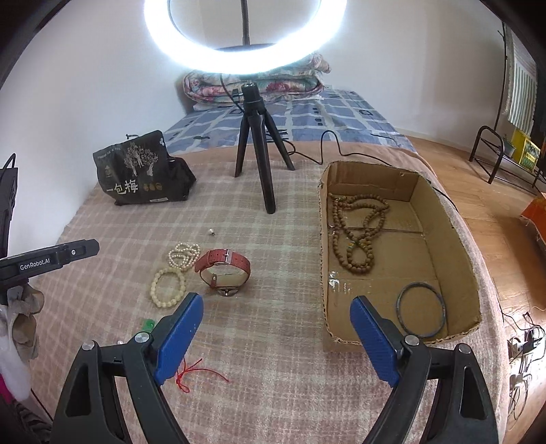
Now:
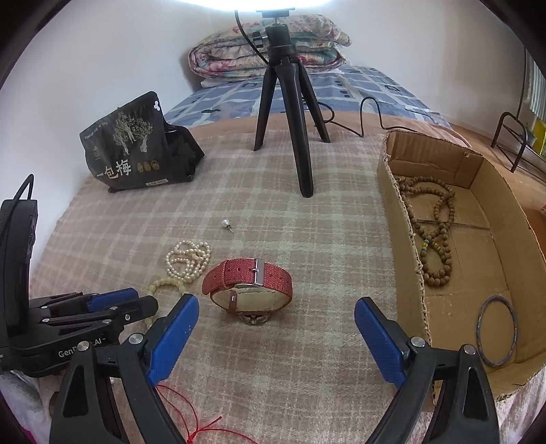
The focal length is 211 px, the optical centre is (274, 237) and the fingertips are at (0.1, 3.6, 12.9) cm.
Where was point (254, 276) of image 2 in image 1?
[225, 258]
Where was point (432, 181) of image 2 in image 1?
[371, 197]
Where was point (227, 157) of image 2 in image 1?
[213, 182]
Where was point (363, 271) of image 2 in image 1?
[302, 262]
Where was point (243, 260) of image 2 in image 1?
[219, 249]
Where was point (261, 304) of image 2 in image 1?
[232, 282]
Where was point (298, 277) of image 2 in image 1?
[257, 266]
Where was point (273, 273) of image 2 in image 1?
[237, 258]
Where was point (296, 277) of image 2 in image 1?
[256, 266]
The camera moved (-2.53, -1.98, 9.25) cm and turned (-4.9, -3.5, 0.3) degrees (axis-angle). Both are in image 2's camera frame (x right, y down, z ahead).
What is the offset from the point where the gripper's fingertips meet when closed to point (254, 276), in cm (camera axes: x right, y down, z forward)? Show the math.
In image 1: (225, 258)
Lens distortion: small
With the camera's turn undone = (225, 258) rotated by (4.9, 3.5, -0.3) degrees = (239, 240)
Parallax in y = 240 − 276 = -36 px
Pixels from centre = 240 − 237 = 3 px
Depth = (focal length × move down − pixels from centre × move ahead) ÷ parallax = (211 × (-1.98) − 3 × 9.25) ÷ (-36) = (-417.78 − 27.75) ÷ (-36) = -445.53 ÷ (-36) = 12.4 cm
Right of the camera = (x − centre x) × depth ÷ focal length = (254 − 274) × 12.4 ÷ 211 = -1.2 cm
Down from the camera = (y − centre y) × depth ÷ focal length = (276 − 237) × 12.4 ÷ 211 = 2.3 cm
Offset = (right, down, depth) − fingertips = (-1.2, 2.3, 12.4) − (0.1, 3.6, 12.9) = (-1.3, -1.3, -0.5) cm
Between the fingers? maybe
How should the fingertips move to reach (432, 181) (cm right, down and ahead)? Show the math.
In image 1: (371, 197)
Lens distortion: too large to triangulate
Depth ≈ 20.9 cm
Right of the camera ≈ 20.4 cm
Down from the camera ≈ -7.3 cm
Offset = (right, down, depth) − fingertips = (20.4, -7.3, 20.9) − (0.1, 3.6, 12.9) = (20.3, -10.9, 8.0) cm
Between the fingers? no
